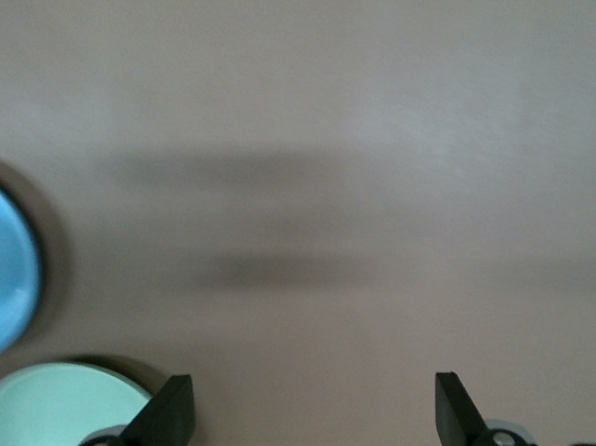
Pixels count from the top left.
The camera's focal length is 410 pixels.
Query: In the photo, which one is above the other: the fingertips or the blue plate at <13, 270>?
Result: the blue plate at <13, 270>
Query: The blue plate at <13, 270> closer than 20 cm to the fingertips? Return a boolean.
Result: false
